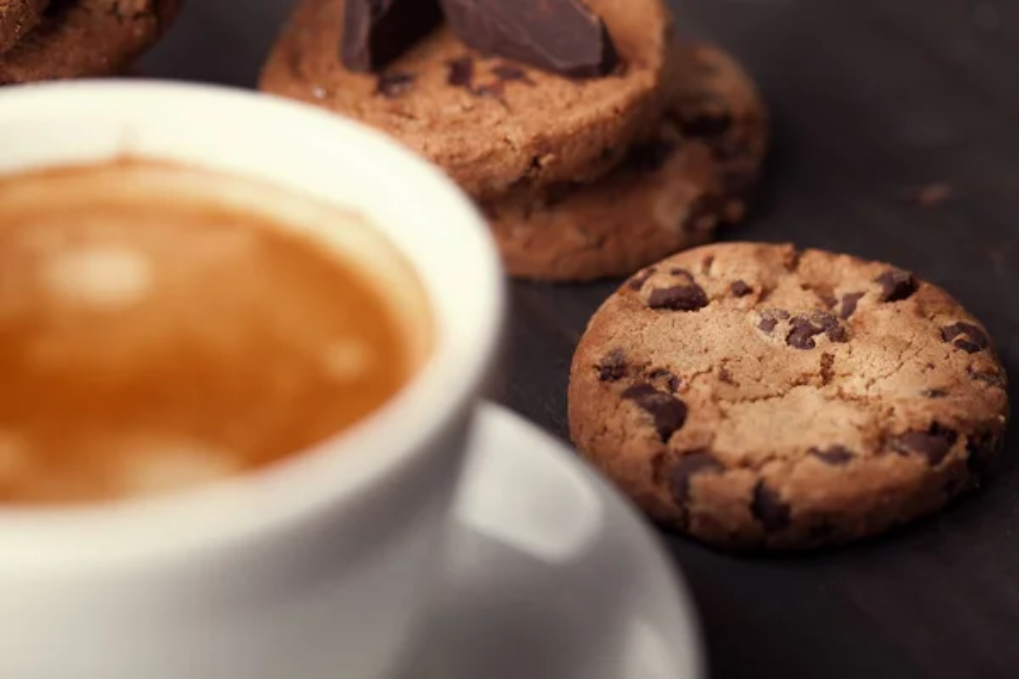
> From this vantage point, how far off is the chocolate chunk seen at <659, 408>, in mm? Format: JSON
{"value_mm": 292}
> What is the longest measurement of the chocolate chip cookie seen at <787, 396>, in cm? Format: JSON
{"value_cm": 5.9}
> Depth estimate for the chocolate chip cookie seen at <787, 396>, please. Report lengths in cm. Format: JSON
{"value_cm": 29.4}
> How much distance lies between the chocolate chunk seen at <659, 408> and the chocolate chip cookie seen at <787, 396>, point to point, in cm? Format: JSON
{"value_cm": 1.7}
